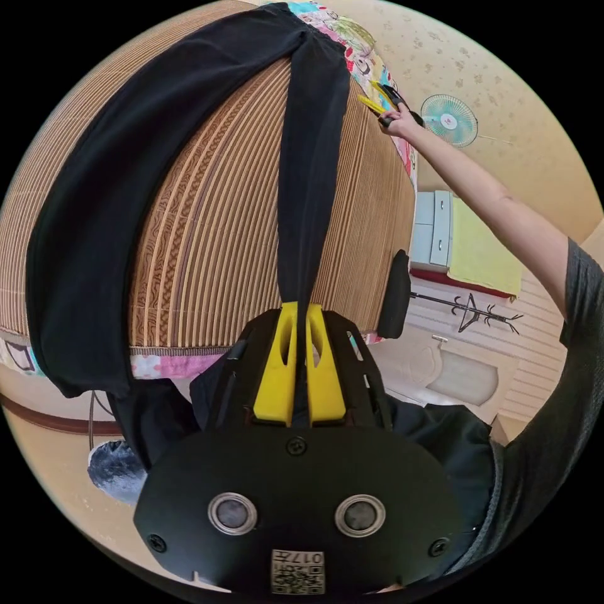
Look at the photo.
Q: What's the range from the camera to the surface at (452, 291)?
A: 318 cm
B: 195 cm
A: B
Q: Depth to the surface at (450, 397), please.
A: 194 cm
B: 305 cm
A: A
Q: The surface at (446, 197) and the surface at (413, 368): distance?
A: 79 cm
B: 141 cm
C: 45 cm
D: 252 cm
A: D
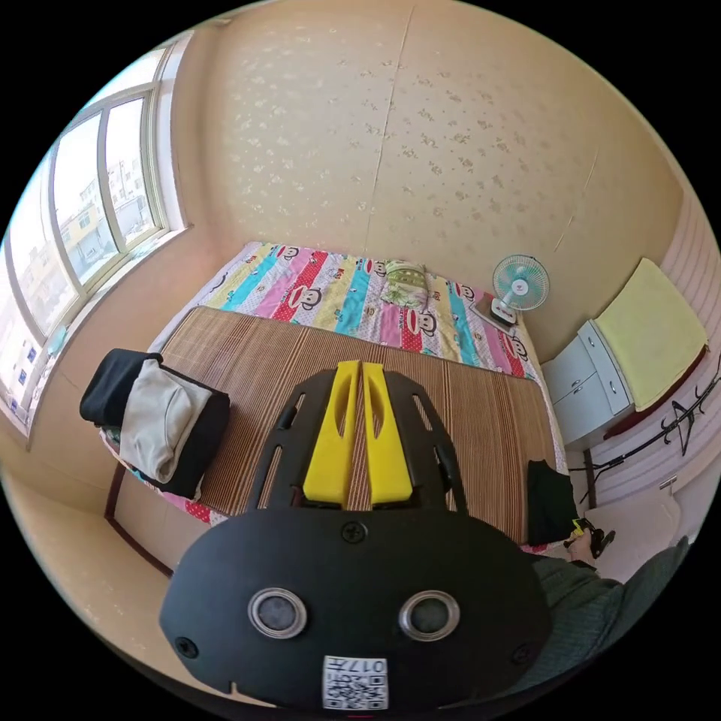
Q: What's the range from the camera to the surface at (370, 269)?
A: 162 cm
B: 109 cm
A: A
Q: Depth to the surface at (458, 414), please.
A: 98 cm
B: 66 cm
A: A
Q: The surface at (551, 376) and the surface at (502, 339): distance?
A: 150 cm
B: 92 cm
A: A
